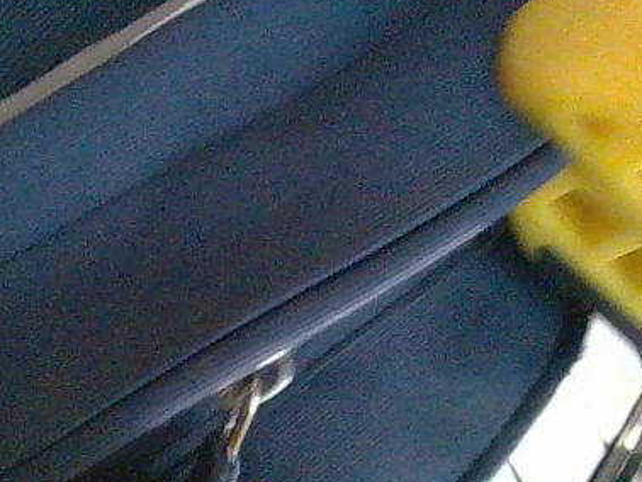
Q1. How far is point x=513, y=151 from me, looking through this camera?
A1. ~9.8 cm

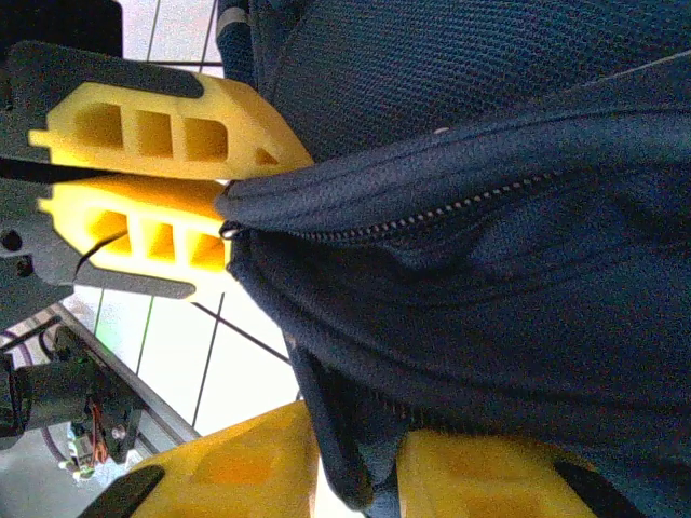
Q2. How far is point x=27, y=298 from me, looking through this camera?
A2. ~12.6 cm

